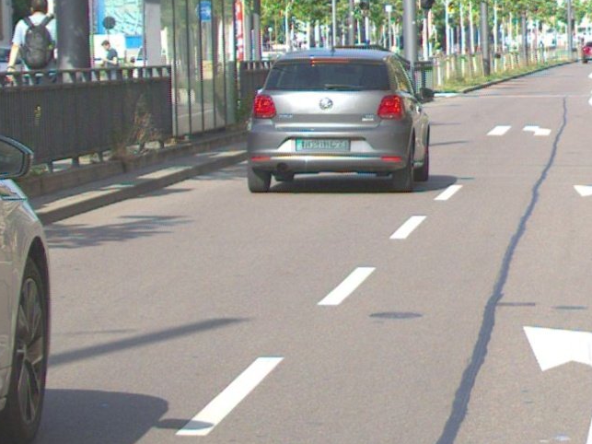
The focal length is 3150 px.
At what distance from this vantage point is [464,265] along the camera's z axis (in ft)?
69.7

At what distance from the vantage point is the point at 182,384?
14297 mm

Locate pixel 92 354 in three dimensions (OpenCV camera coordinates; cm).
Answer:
(-100, 64, 1567)

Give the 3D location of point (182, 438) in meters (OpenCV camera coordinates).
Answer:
(-0.44, 0.83, 12.38)

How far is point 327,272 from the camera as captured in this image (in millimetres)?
20973

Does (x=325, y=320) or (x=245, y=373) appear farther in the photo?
(x=325, y=320)

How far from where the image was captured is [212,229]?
25.3 metres

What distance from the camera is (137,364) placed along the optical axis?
15098 mm

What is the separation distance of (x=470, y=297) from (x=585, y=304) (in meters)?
0.77

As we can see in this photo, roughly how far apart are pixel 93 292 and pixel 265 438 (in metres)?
6.99

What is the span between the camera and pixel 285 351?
51.7 feet

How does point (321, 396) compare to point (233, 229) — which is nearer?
point (321, 396)

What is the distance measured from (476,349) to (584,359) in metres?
0.72

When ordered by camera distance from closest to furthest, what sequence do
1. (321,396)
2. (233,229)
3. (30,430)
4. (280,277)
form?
(30,430) < (321,396) < (280,277) < (233,229)

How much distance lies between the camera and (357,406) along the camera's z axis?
13.4m

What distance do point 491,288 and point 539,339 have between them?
10.5 ft

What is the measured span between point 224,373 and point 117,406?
1.39 m

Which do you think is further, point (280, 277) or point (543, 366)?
point (280, 277)

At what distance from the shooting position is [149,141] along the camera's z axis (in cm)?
3358

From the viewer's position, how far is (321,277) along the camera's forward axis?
66.8ft

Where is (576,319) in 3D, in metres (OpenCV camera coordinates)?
(1.56, 0.54, 17.55)

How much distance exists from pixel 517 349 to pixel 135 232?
31.5ft

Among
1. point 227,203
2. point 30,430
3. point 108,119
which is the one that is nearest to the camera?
point 30,430
